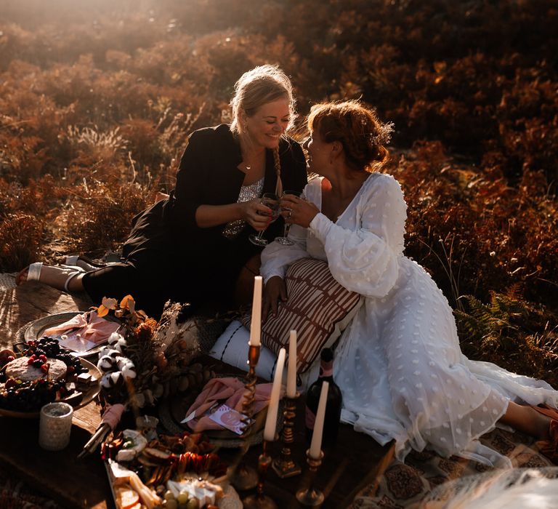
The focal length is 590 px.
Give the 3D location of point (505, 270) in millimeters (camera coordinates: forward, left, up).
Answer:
(4730, -1819, -131)

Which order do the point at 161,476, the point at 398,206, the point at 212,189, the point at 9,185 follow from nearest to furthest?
the point at 161,476 → the point at 398,206 → the point at 212,189 → the point at 9,185

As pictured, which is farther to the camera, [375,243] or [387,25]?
[387,25]

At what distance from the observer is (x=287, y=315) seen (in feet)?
10.7

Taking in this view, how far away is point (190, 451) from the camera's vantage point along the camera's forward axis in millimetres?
2283

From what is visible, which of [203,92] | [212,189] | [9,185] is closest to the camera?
[212,189]

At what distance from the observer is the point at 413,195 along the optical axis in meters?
5.46

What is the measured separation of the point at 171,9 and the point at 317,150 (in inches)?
535

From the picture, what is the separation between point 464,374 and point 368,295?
0.61 meters

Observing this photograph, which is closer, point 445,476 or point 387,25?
point 445,476

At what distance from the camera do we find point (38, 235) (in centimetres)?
481

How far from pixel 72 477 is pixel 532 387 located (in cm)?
253

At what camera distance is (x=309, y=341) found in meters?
3.11

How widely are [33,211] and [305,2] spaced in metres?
8.94

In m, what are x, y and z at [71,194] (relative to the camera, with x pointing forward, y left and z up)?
(5.84, 2.06, 0.59)

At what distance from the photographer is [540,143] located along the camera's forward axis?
277 inches

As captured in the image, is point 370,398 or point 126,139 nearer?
point 370,398

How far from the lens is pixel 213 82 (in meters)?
10.0

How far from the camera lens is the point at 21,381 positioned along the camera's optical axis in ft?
8.21

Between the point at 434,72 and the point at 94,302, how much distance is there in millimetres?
7387

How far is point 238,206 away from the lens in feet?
11.3

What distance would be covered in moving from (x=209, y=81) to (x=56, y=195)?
15.9 feet

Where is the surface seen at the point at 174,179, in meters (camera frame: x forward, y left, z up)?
(5.99, 1.06, 0.77)
